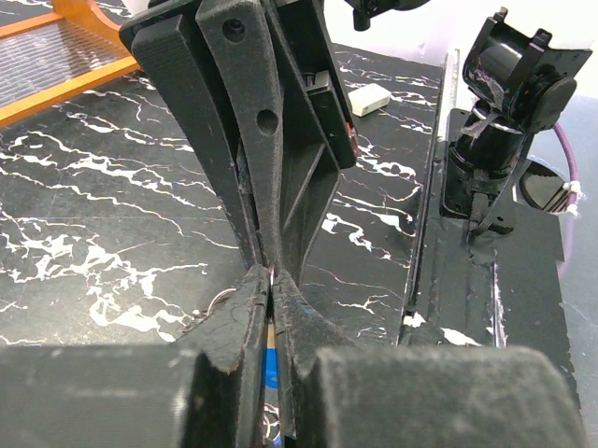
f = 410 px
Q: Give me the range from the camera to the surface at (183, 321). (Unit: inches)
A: I'd estimate 11.2 in.
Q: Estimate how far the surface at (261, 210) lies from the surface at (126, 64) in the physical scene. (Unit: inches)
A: roughly 16.3 in
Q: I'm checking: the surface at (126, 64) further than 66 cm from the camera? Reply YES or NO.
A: NO
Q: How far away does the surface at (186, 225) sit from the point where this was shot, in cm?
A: 34.5 cm or so.
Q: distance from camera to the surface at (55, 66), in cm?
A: Approximately 47.2 cm.
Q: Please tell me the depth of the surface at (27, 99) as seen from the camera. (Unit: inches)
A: Its depth is about 15.8 in.
